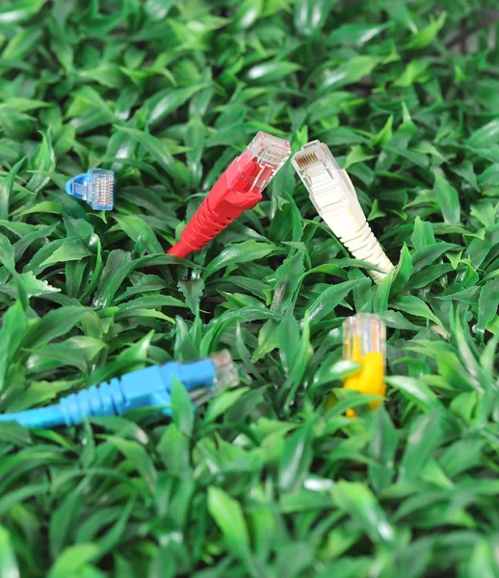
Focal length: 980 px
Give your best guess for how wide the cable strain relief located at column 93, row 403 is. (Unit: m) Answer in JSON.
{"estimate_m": 0.008}
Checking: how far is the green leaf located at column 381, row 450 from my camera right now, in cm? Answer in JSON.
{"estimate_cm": 25.4}
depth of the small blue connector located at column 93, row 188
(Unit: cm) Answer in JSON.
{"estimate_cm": 31.6}
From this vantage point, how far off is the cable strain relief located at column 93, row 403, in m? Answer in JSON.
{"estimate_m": 0.260}
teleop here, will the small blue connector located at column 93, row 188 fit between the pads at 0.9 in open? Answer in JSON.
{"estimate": true}
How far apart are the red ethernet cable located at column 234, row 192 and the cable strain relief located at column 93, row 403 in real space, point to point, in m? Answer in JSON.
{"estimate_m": 0.077}
